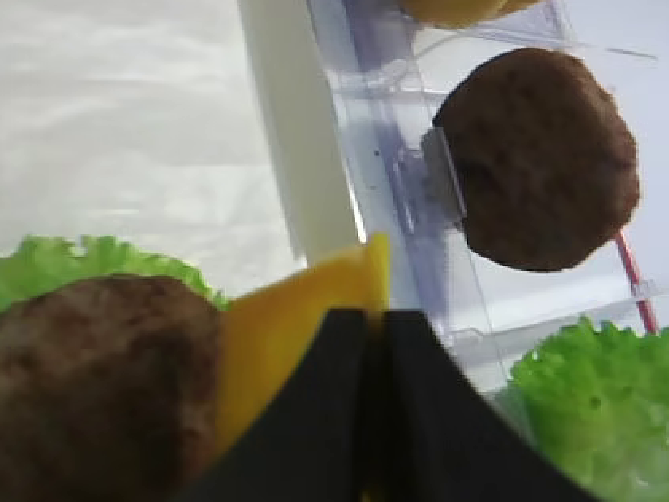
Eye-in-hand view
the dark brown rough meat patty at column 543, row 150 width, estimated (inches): 3
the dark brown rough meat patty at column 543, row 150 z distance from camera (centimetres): 30
